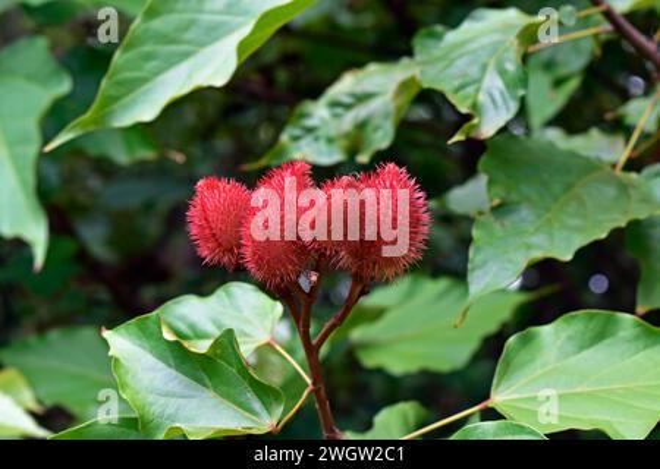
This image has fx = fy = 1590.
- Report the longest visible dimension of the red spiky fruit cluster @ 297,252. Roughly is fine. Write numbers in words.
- three inches
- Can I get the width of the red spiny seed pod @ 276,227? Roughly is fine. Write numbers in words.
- one inch
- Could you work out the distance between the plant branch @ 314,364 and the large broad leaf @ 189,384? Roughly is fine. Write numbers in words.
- two inches
